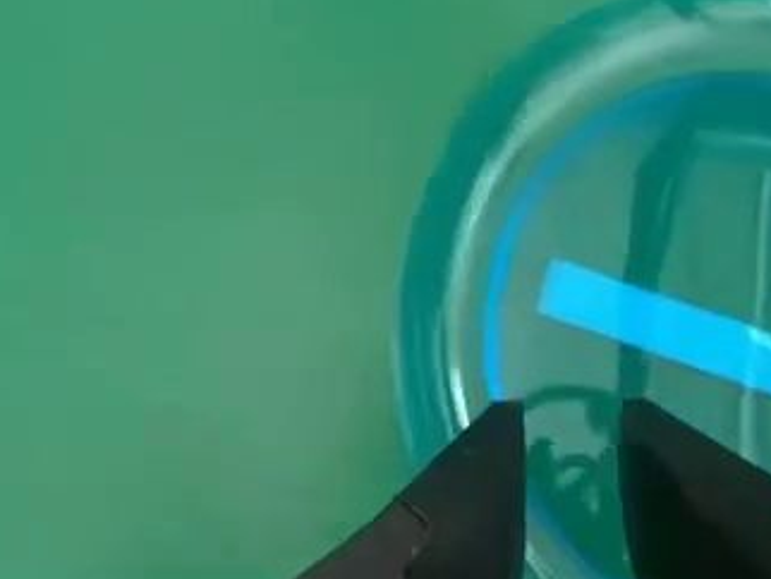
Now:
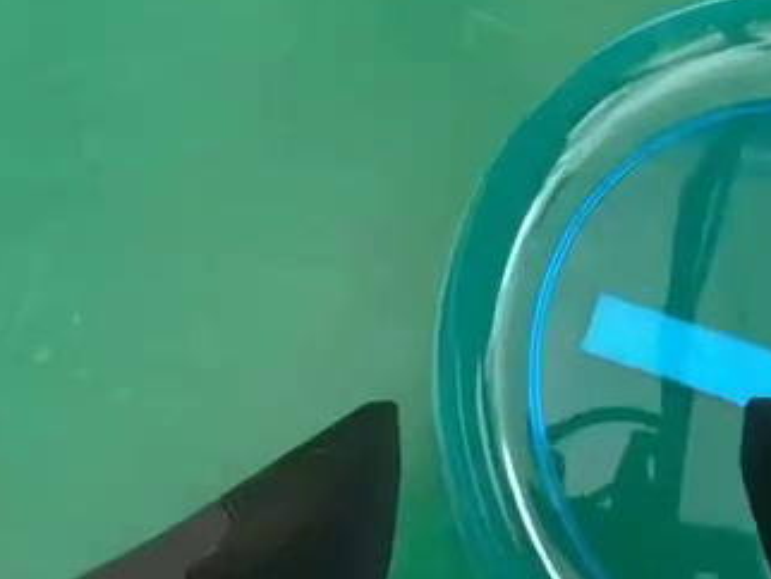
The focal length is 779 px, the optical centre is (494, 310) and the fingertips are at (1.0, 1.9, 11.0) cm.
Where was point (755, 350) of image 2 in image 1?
[707, 316]
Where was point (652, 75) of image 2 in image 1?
[606, 54]
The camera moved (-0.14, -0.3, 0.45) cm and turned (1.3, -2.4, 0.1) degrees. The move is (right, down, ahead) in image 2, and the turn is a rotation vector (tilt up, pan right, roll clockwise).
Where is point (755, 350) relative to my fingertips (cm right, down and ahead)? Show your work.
In image 1: (707, 316)
Lens distortion: small
Without the rotation = (707, 316) rotated by (-1.3, 2.4, -0.1) degrees = (743, 333)
Shift in y = 333 - 350 = -17 px
Pixels from centre = 333 - 310 = 23 px
Depth = (focal length * move down - pixels from centre * move ahead) / shift = (779 * (-0.3) - 23 * 0.45) / (-17) = (-233.7 - 10.35) / (-17) = -244.05 / (-17) = 14.4 cm
Right of the camera = (x - centre x) * depth / focal length = (755 - 494) * 14.4 / 779 = 4.8 cm
Down from the camera = (y - centre y) * depth / focal length = (350 - 310) * 14.4 / 779 = 0.7 cm
Offset = (right, down, depth) - fingertips = (4.8, 0.7, 14.4) - (1.0, 1.9, 11.0) = (3.8, -1.2, 3.4) cm
Between the fingers? no
